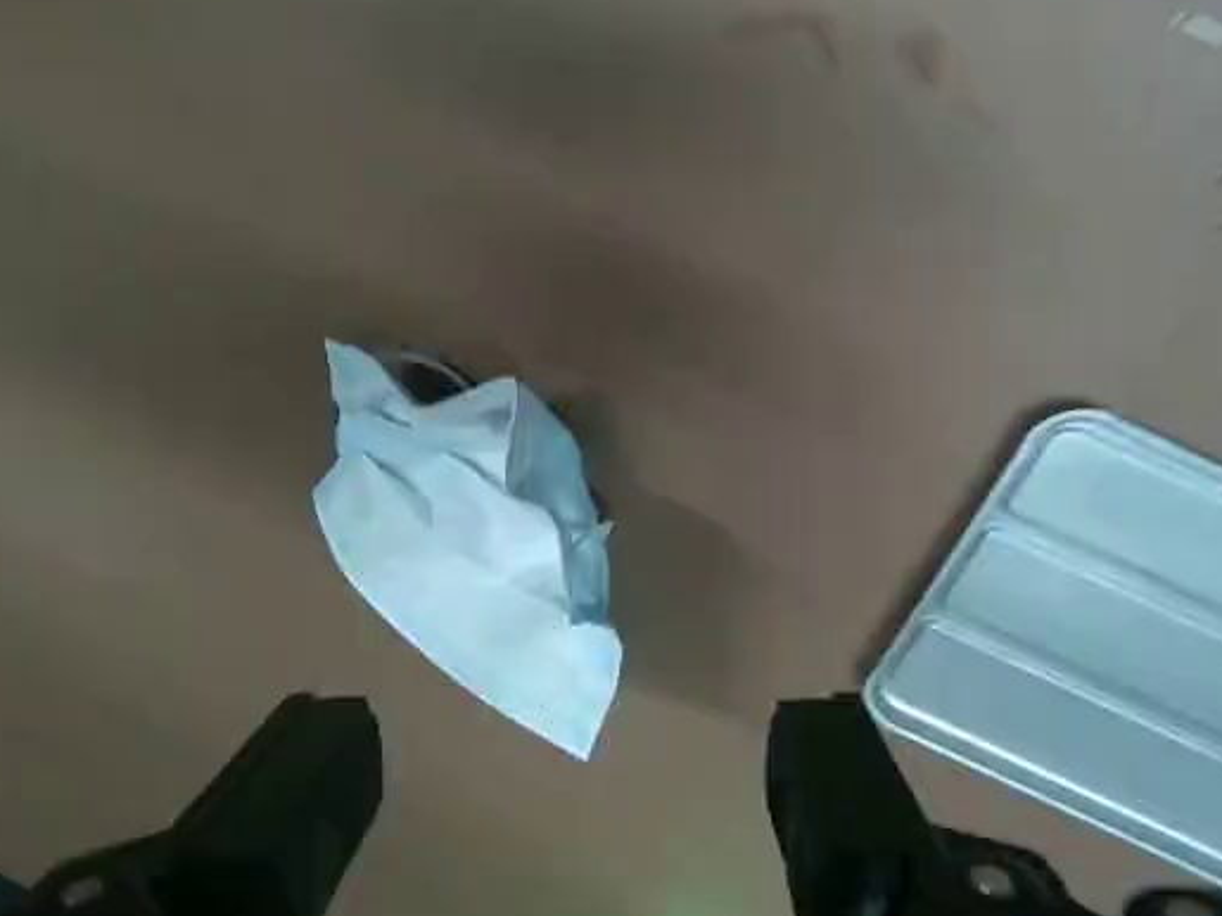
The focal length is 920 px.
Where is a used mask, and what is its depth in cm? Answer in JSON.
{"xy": [475, 539], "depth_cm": 33.8}
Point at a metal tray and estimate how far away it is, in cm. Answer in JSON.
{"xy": [1152, 646], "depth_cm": 32.4}
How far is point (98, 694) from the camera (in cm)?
50.8
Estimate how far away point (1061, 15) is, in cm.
25.8
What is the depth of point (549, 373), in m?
0.348
